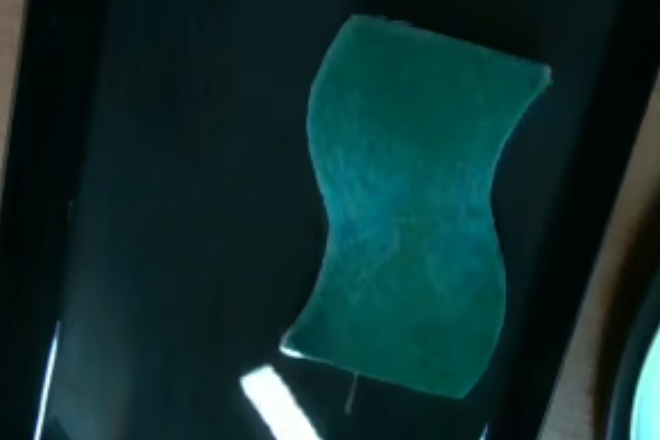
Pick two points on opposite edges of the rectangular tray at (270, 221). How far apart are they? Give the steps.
Actual size ≈ 19.3 cm
Opposite edges: (2, 185), (591, 264)
Size in pixels = √((591 − 2)² + (264 − 185)²) = 594 px
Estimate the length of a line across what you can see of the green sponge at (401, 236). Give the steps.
Actual size ≈ 11.4 cm
Opposite edges: (374, 378), (439, 37)
Size in pixels = √((439 − 374)² + (378 − 37)²) = 347 px
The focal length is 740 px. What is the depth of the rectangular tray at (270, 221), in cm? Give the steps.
Depth = focal length × actual size / size in pixels = 740 × 19.3 / 594 = 24.0 cm
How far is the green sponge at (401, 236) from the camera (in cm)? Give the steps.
Depth = focal length × actual size / size in pixels = 740 × 11.4 / 347 = 24.3 cm
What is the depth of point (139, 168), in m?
0.266
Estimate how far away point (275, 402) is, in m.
0.287
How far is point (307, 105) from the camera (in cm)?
26.1
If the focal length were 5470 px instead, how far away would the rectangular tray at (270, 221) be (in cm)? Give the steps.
Depth = focal length × actual size / size in pixels = 5470 × 19.3 / 594 = 177.7 cm
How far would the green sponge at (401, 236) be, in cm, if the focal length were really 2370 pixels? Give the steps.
Depth = focal length × actual size / size in pixels = 2370 × 11.4 / 347 = 77.9 cm
